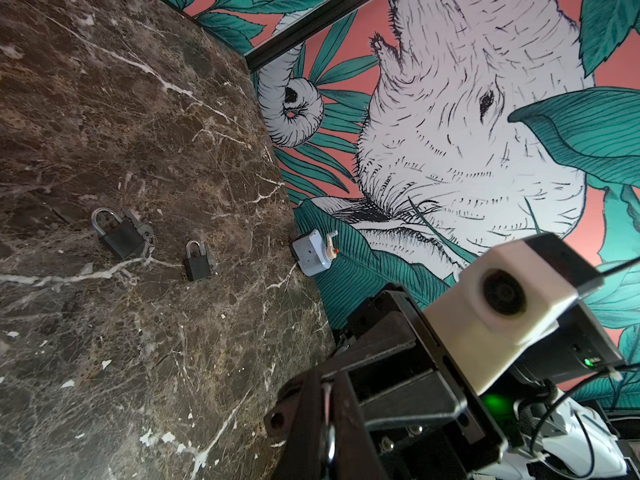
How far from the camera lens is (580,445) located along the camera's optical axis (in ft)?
0.892

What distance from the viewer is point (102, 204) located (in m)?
0.283

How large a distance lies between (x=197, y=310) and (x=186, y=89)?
0.328m

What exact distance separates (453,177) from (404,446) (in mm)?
572

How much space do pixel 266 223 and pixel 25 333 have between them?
1.214 feet

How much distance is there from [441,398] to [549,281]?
7.2 cm

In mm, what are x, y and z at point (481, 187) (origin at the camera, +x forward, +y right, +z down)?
(587, 358, -110)

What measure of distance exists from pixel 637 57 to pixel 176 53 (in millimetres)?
805

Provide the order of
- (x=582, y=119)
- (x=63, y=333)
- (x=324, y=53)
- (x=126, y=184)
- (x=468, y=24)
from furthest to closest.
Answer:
(x=324, y=53)
(x=468, y=24)
(x=582, y=119)
(x=126, y=184)
(x=63, y=333)

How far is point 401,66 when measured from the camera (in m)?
0.599

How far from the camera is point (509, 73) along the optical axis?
533 mm

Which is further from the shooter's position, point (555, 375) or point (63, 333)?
point (63, 333)

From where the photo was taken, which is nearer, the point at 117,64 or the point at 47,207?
the point at 47,207

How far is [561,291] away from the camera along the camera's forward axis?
10.5 cm

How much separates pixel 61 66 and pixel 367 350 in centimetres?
39.1

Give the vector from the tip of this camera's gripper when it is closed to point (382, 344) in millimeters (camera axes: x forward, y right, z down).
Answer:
(50, 32, 4)

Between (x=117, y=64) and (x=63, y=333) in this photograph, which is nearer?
(x=63, y=333)

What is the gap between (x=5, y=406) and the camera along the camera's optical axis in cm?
19.7

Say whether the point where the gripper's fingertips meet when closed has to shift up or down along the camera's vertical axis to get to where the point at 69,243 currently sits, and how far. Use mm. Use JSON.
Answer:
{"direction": "up", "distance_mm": 45}

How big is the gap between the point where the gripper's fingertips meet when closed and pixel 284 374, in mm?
430

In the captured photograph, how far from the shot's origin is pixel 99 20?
0.326 metres

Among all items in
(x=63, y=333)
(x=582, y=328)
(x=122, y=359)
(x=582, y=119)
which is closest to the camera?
(x=582, y=328)

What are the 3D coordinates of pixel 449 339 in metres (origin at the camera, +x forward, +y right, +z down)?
(0.159, 0.077, 0.055)

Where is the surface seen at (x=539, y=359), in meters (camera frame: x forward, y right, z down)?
(0.180, 0.147, 0.074)

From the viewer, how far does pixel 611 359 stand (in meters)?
0.162

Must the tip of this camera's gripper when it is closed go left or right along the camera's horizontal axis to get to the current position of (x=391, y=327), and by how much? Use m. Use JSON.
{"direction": "right", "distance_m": 0.040}

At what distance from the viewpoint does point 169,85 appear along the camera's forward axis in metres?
0.403
